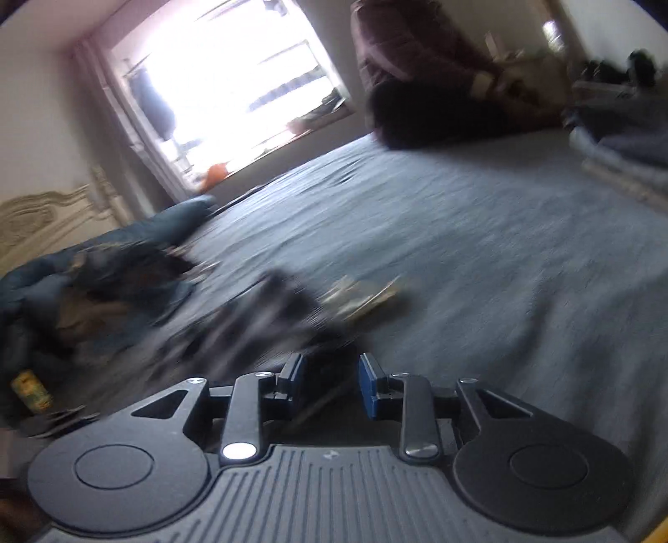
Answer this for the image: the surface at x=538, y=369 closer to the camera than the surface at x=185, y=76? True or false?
true

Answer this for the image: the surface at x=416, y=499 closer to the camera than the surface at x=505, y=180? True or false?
true

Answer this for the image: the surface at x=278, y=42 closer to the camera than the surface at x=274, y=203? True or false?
false

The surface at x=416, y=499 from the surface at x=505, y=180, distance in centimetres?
Best guess: 48.5 cm.

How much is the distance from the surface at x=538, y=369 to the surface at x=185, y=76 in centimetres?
roughly 309.3 cm

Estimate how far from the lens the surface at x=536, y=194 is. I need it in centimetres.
33.2 cm from the camera.

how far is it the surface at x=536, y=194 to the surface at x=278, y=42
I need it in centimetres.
The distance is about 292.4 cm.

